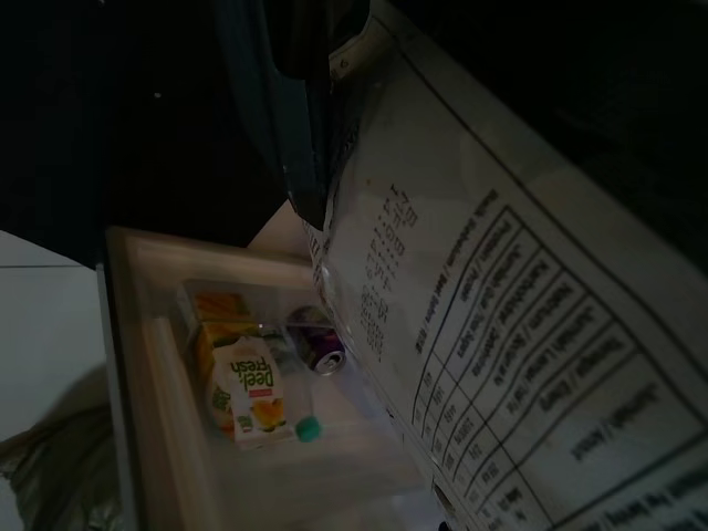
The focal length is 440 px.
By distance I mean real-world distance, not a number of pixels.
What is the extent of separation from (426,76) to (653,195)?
4.1 centimetres

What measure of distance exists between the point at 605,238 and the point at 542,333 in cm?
2.0

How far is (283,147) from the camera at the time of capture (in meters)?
0.076

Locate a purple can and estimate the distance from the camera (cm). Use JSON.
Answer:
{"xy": [321, 350], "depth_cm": 65.3}

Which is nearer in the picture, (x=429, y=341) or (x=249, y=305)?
(x=429, y=341)

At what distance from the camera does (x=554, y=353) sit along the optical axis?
0.079 meters

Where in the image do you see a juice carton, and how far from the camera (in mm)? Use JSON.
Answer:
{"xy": [245, 387], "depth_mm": 508}

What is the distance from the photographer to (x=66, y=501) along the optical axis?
821mm

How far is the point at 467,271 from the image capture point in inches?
2.94

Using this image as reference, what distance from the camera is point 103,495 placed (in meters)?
0.819

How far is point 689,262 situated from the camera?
0.209 feet

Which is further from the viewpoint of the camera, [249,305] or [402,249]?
[249,305]

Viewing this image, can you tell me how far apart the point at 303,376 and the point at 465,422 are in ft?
1.871

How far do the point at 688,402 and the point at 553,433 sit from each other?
2.4cm

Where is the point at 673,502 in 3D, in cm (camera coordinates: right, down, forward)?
(4.7, 3.4, 6.5)

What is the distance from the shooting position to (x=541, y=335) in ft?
0.262

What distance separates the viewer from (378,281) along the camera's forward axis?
0.084 m

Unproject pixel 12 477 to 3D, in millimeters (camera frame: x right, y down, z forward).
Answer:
(-710, 422, 891)

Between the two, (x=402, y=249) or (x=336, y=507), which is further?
(x=336, y=507)
